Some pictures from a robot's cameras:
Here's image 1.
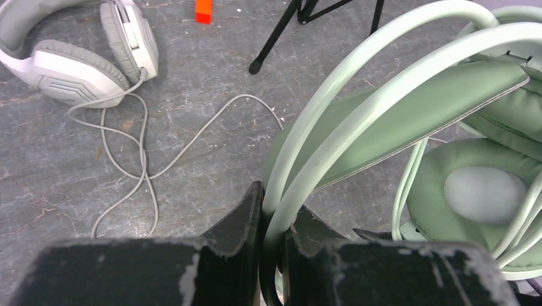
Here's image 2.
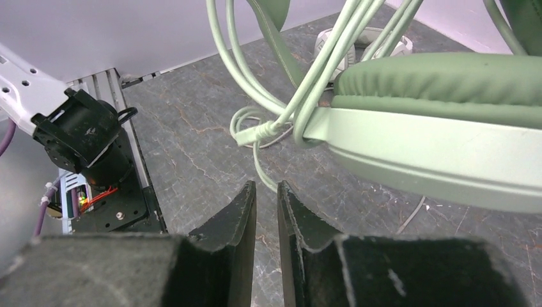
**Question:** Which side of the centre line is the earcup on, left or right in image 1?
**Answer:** Left.

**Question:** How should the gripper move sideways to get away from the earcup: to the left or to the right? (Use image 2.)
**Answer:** Left.

